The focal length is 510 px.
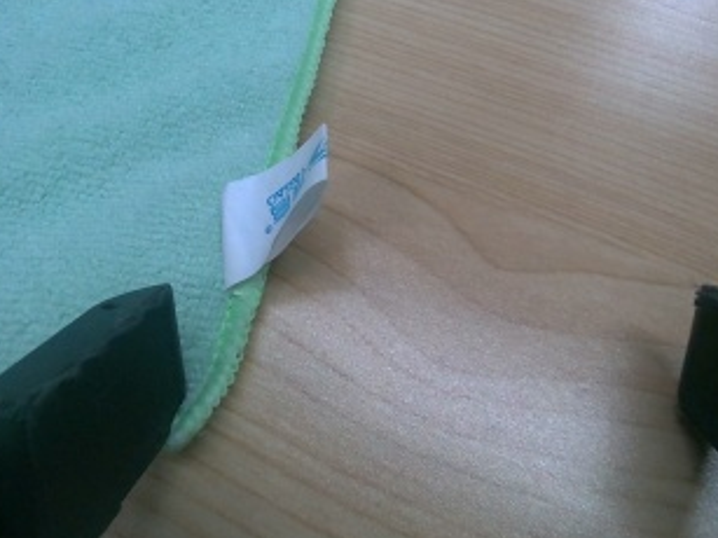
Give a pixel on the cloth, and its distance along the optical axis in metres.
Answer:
[66,143], 0.110 metres

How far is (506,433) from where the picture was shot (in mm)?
91

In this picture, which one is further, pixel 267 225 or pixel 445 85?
pixel 445 85

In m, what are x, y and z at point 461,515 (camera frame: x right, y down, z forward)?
(0.018, 0.042, 0.086)

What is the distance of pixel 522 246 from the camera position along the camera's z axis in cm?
10.9

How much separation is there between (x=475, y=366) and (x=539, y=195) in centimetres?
4.4

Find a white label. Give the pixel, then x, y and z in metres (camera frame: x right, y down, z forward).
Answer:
[274,207], at (-0.015, -0.011, 0.095)

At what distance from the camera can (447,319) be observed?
102mm

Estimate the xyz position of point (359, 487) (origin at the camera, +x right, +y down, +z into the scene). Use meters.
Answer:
(0.000, 0.038, 0.089)

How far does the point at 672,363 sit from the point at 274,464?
7.8 centimetres

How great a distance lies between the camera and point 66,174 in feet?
0.35

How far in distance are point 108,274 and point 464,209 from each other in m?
0.07

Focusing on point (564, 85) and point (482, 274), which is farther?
point (564, 85)

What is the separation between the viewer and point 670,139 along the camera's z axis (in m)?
0.12

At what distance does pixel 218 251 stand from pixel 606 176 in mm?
88

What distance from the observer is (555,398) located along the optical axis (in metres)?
0.09

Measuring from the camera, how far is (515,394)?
0.09 metres

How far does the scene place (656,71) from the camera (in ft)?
0.43
